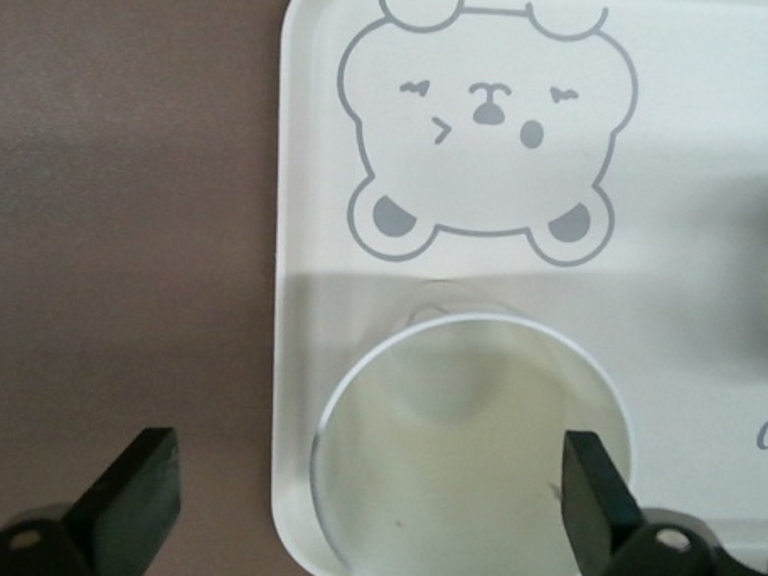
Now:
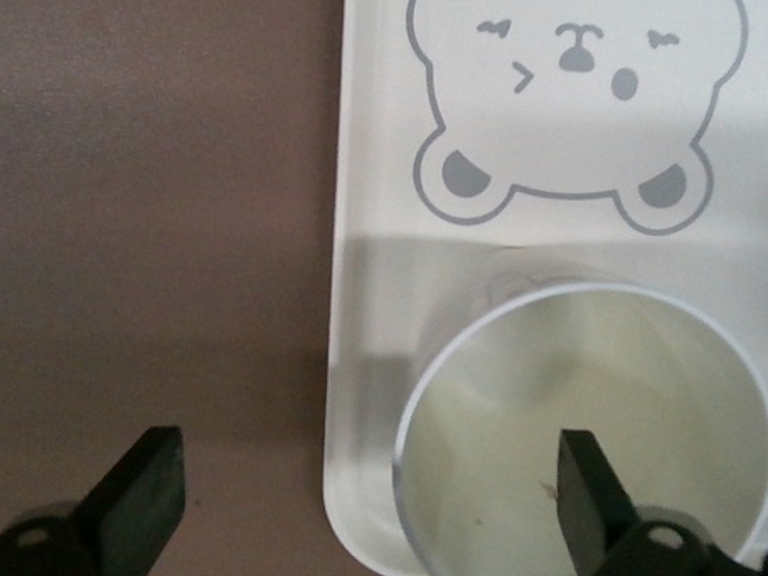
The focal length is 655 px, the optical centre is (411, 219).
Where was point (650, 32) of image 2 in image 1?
[553, 89]
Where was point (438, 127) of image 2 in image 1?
[368, 175]
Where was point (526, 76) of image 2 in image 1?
[444, 129]
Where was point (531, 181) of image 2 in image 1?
[452, 221]
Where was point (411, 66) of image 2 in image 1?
[342, 122]
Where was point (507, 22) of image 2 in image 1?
[426, 83]
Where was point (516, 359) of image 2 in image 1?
[444, 381]
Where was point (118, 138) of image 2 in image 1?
[82, 190]
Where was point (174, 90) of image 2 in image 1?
[132, 146]
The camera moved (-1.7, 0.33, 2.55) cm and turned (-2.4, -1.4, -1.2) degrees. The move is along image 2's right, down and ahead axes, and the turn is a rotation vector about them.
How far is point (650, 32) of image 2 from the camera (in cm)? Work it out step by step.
Match in image 1: (553, 89)
Lens distortion: small
Without the rotation = (553, 89) rotated by (2.4, 1.4, 1.2) degrees = (574, 63)
Parallax in x = 574 − 650 = -76 px
Pixels from centre = 574 − 411 = 163 px
Depth = (focal length × move right − pixels from centre × move ahead) ÷ parallax = (655 × (-1.7) − 163 × 2.55) ÷ (-76) = (-1113.5 − 415.65) ÷ (-76) = -1529.15 ÷ (-76) = 20.1 cm
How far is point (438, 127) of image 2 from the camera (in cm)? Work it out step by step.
Match in image 1: (368, 175)
Lens distortion: small
Without the rotation = (368, 175) rotated by (2.4, 1.4, 1.2) degrees = (385, 147)
Parallax in x = 385 − 438 = -53 px
Pixels from centre = 385 − 411 = -26 px
Depth = (focal length × move right − pixels from centre × move ahead) ÷ parallax = (655 × (-1.7) − (-26) × 2.55) ÷ (-53) = (-1113.5 − (-66.3)) ÷ (-53) = -1047.2 ÷ (-53) = 19.8 cm
